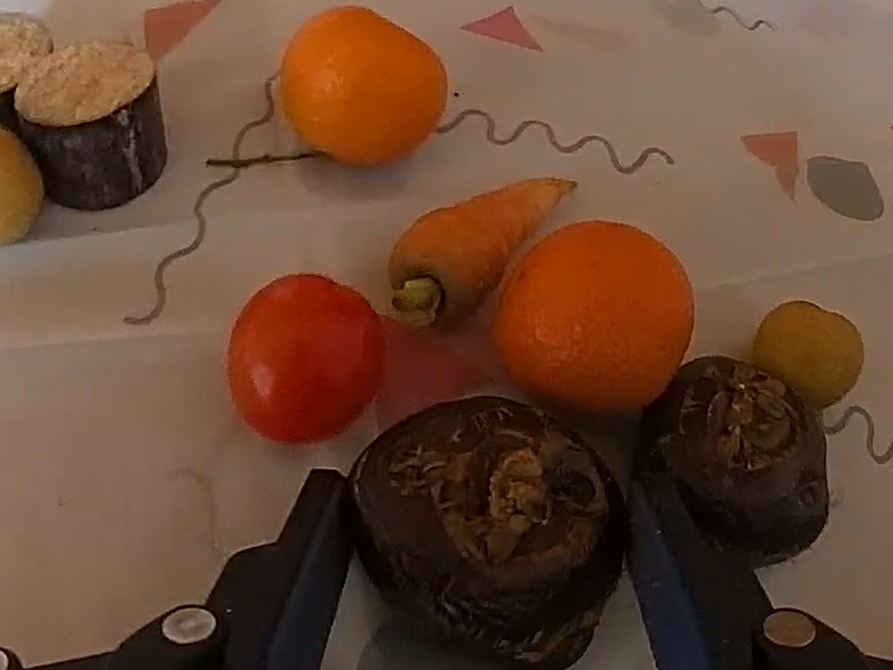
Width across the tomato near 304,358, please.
~2.8 cm.
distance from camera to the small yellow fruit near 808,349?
~14.3 cm.
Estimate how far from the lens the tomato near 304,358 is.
~11.7 cm.
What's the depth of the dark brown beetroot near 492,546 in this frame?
~10.0 cm.
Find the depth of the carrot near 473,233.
~14.6 cm.
